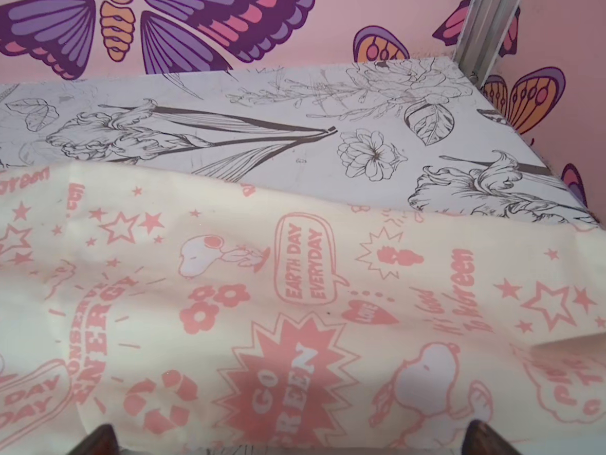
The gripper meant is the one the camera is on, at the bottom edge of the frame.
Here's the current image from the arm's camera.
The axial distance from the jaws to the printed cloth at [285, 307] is 75 mm.
